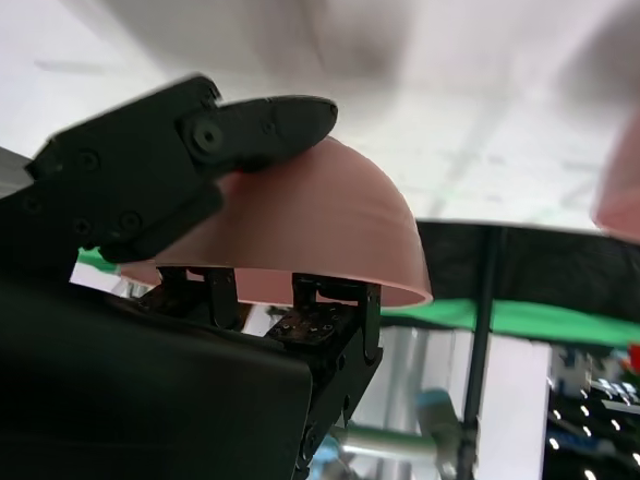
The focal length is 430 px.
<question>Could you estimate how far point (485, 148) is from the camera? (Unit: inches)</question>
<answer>roughly 10.6 inches</answer>
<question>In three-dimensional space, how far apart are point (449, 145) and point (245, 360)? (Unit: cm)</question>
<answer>roughly 23.5 centimetres</answer>
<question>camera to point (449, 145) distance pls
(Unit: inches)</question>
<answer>roughly 10.8 inches</answer>
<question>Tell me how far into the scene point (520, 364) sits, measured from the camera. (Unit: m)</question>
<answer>roughly 1.573 metres</answer>
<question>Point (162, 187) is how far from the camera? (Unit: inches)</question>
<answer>roughly 3.4 inches</answer>
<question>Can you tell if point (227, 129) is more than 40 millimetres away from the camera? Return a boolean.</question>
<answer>true</answer>
